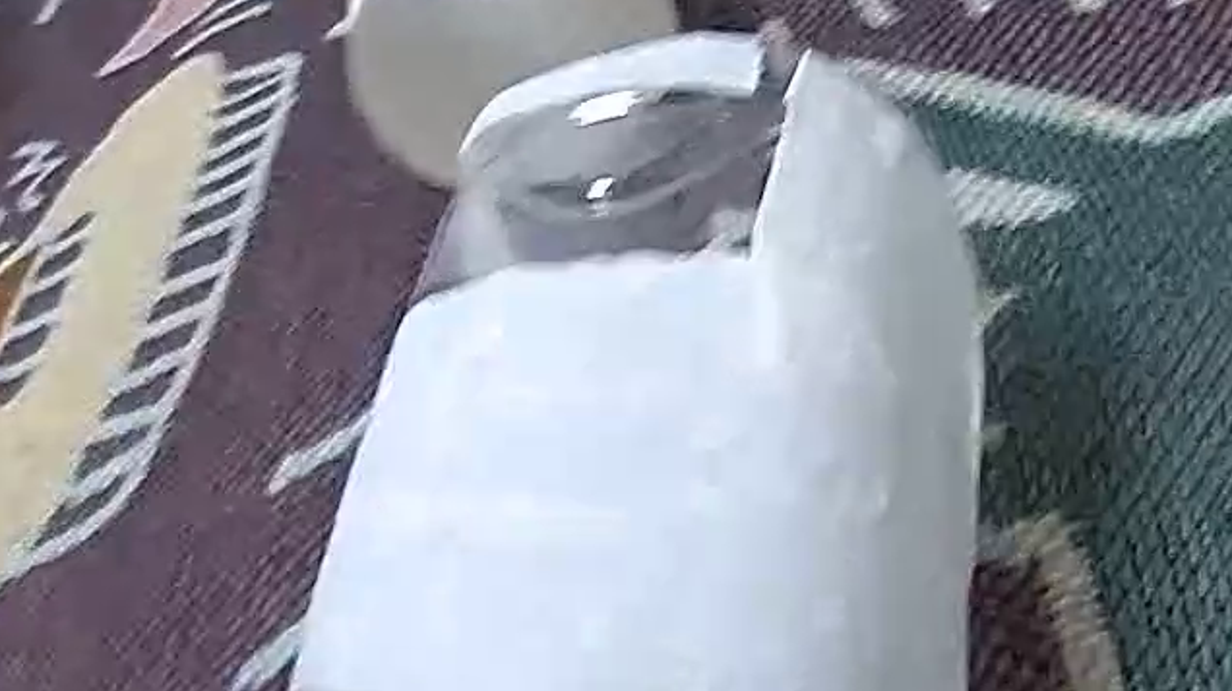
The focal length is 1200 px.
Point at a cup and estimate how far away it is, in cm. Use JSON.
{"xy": [653, 591], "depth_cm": 9.3}
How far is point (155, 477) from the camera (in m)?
0.229
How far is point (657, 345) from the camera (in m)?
0.107
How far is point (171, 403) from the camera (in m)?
0.244
